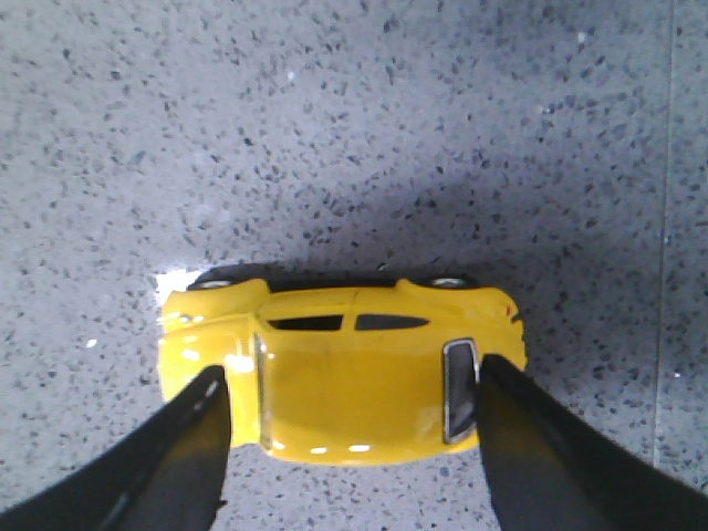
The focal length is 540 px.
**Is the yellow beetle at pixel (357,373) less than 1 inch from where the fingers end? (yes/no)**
yes

